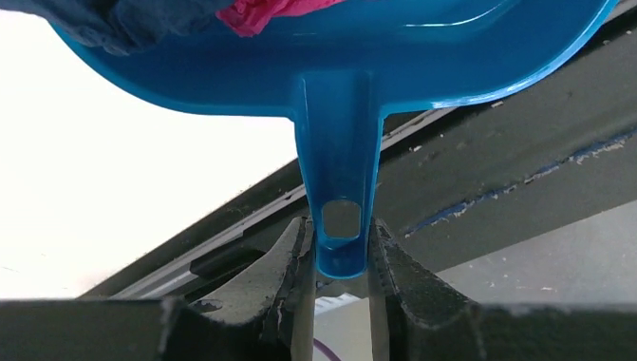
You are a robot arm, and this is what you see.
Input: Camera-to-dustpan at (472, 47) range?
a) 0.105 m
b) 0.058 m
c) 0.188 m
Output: a
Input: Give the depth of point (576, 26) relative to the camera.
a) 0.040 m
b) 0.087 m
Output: b
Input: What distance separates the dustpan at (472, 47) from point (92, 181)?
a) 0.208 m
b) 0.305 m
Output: a
